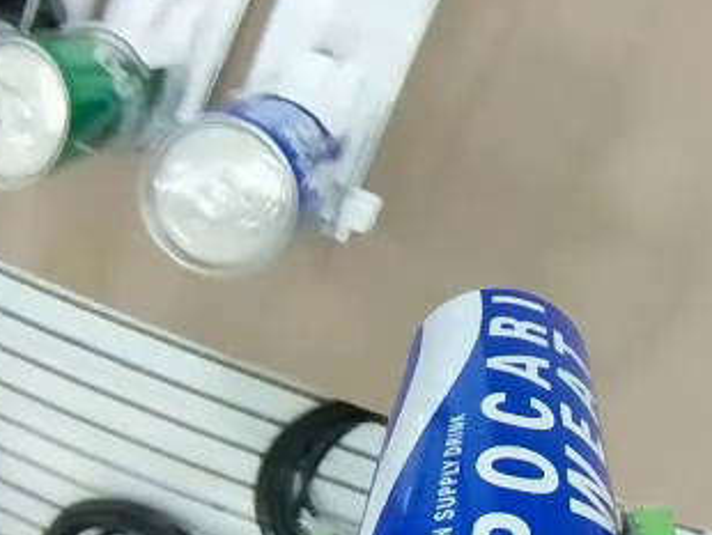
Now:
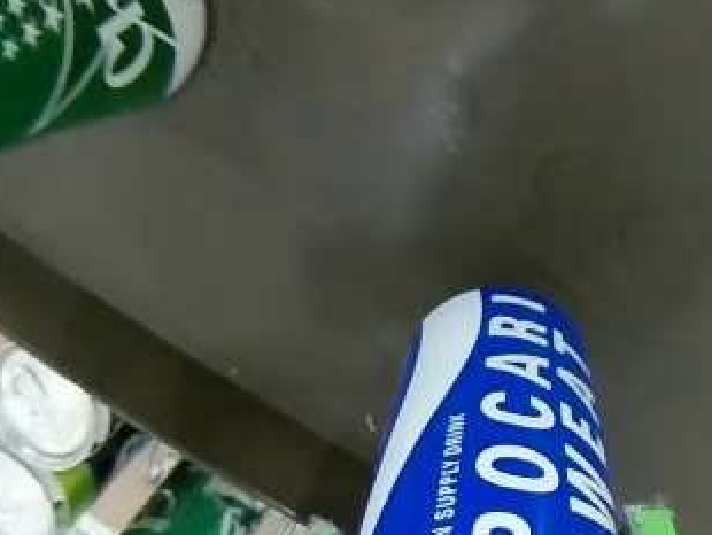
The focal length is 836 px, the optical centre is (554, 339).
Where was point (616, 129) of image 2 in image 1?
out of view
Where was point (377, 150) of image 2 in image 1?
out of view
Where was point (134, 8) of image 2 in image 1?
out of view
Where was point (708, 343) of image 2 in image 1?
out of view
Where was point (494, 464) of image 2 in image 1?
moved
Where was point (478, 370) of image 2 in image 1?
moved
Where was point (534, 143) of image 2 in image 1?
out of view
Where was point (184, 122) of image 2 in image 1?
out of view
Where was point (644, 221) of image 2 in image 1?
out of view
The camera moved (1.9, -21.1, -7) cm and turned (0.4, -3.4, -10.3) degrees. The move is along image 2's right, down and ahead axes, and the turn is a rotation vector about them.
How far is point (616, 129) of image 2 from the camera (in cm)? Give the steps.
In image 1: out of view, so can't triangulate
Estimated depth ≈ 24.0 cm
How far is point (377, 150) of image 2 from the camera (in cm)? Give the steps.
In image 1: out of view, so can't triangulate
Estimated depth ≈ 24.2 cm
